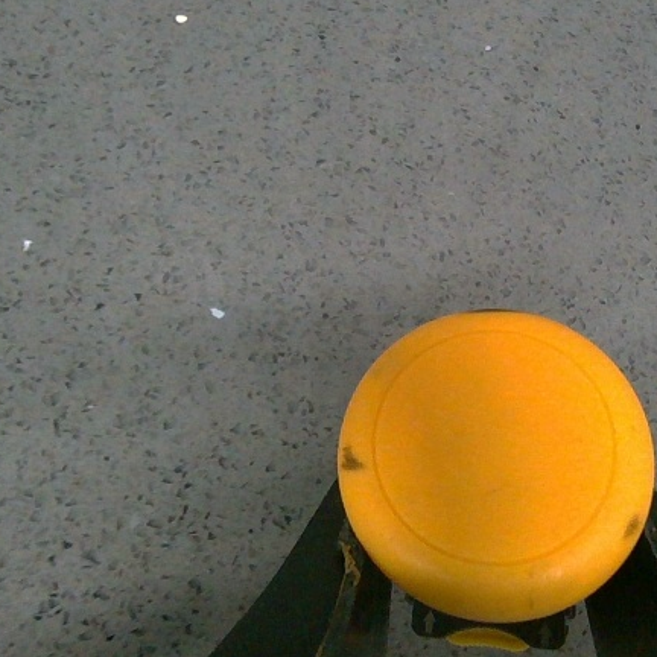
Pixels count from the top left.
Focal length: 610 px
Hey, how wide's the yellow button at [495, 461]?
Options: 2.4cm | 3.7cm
3.7cm
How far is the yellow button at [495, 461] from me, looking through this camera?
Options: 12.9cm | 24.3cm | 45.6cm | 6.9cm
6.9cm
